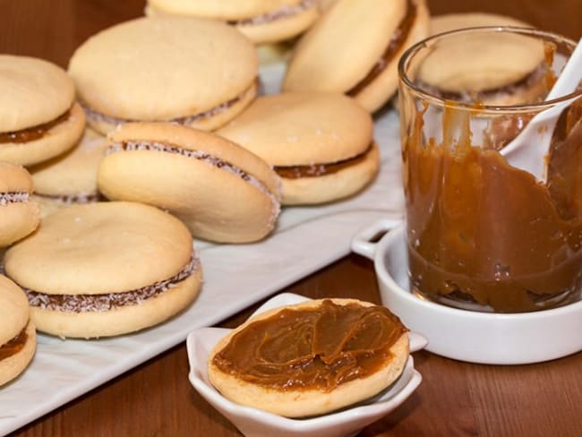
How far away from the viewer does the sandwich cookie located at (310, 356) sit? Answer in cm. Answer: About 43.1 centimetres
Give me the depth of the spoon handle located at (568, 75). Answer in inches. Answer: About 18.6 inches
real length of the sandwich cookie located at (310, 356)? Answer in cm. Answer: About 5.4 centimetres
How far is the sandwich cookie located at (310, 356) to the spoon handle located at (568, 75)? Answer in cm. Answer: About 11.7 centimetres
